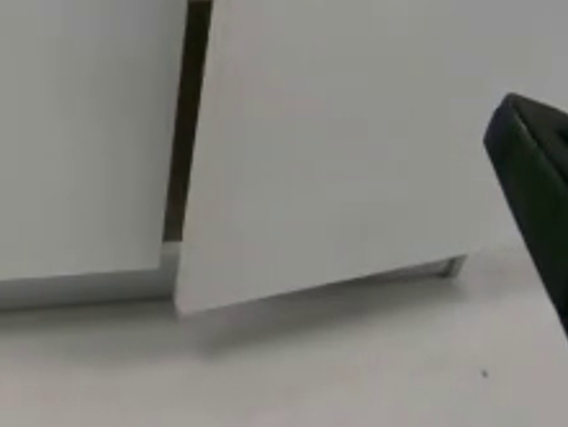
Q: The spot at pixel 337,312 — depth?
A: 946 millimetres
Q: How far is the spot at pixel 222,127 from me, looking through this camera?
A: 707 millimetres
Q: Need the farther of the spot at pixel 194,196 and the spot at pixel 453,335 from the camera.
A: the spot at pixel 453,335
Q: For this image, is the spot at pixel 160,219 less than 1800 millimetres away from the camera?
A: yes
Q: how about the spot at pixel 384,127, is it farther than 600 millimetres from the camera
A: yes
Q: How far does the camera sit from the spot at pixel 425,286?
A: 996 millimetres
